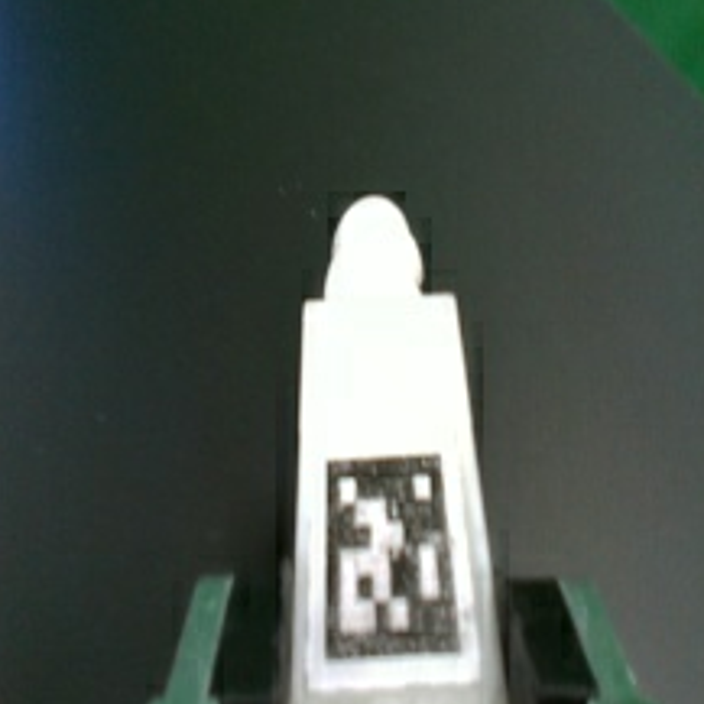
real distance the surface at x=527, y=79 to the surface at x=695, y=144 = 59 millimetres
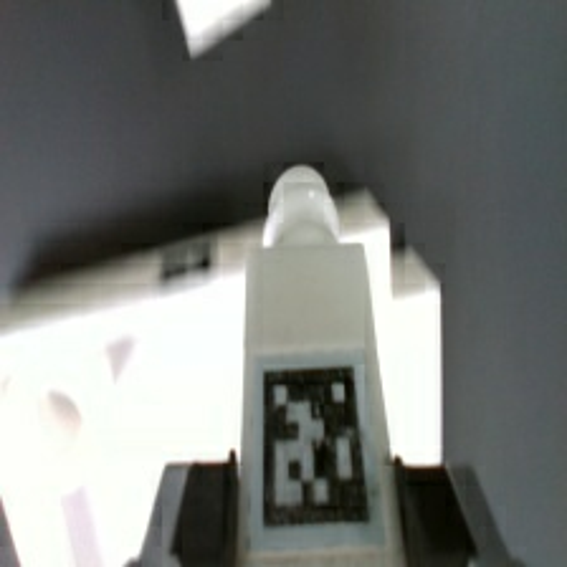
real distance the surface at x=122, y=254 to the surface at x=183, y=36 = 60 millimetres
